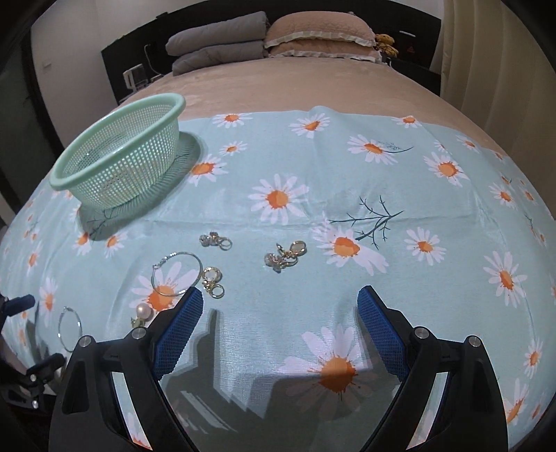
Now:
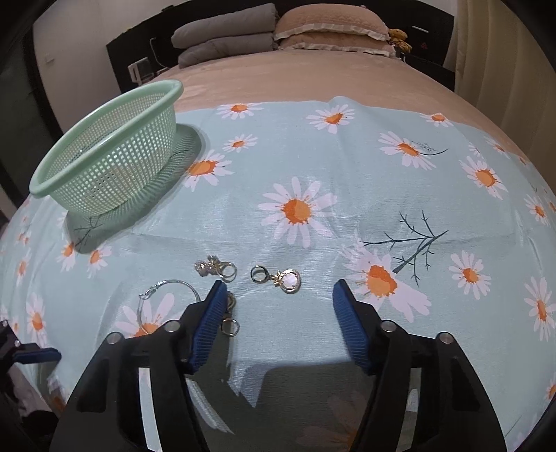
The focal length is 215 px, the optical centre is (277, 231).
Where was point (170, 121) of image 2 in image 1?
[175, 130]
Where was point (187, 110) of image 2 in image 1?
[186, 119]
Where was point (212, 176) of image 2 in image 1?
[211, 175]
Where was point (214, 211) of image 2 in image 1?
[214, 201]
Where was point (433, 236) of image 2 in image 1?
[389, 216]
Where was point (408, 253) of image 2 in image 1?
[367, 228]
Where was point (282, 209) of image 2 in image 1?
[266, 198]
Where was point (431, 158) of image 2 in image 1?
[394, 155]
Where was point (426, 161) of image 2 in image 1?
[389, 158]
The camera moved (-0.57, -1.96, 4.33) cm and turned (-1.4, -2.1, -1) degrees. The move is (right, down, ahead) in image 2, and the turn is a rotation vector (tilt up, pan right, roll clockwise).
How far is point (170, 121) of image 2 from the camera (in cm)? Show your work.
Same point in image 1: (175, 130)
Lens distortion: too large to triangulate
Estimated depth ≈ 17.1 cm
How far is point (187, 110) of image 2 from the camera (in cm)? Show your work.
Same point in image 1: (186, 119)
Lens distortion: too large to triangulate
Estimated depth ≈ 29.2 cm
